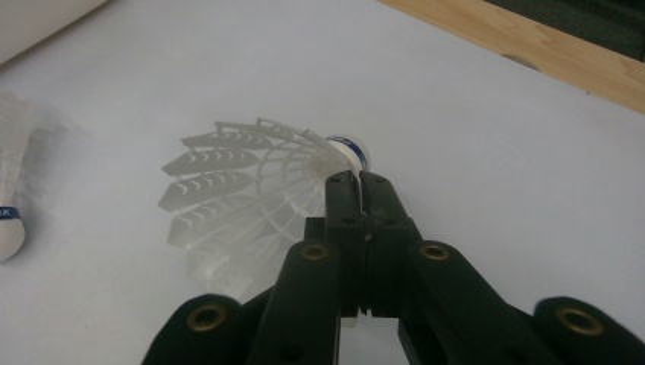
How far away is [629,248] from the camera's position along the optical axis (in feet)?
0.652

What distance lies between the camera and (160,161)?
199mm

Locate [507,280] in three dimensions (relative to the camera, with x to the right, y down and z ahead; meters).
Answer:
(0.104, 0.056, 0.184)

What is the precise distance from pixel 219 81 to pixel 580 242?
25.4 cm

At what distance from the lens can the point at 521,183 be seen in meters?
0.214

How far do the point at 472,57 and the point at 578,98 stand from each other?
0.085 metres

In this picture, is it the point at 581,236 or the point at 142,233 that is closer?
the point at 142,233

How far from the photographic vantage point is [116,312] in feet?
0.526

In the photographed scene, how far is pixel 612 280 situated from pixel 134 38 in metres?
0.351

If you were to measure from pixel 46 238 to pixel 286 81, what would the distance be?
17.0 cm

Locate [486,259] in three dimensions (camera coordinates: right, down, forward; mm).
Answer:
(94, 45, 189)

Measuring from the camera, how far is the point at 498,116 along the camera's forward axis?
23.8 cm

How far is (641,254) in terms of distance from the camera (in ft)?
0.648

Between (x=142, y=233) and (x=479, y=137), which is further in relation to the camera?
(x=479, y=137)

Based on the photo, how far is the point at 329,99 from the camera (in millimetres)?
232

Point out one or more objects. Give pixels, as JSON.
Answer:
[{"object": "skirt", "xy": [228, 201]}]

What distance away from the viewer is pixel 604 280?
0.618ft

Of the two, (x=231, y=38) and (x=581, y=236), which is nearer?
(x=581, y=236)
